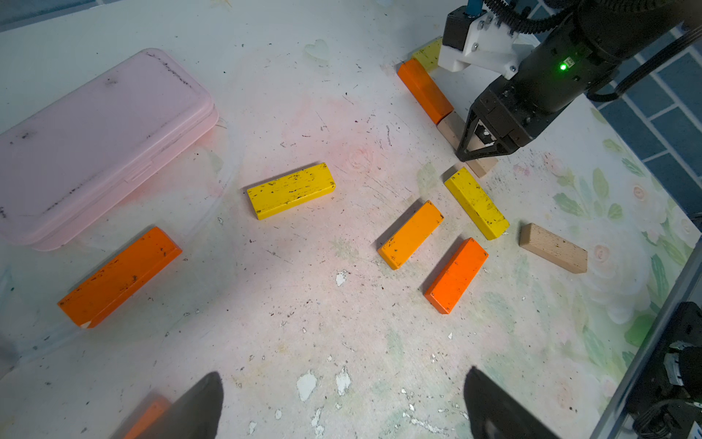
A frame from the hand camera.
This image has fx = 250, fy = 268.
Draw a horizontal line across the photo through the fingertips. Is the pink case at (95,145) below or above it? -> Above.
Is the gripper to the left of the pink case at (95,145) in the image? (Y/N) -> N.
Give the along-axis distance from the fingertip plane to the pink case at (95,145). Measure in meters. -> 0.162 m.
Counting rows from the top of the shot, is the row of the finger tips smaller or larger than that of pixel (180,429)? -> Smaller.
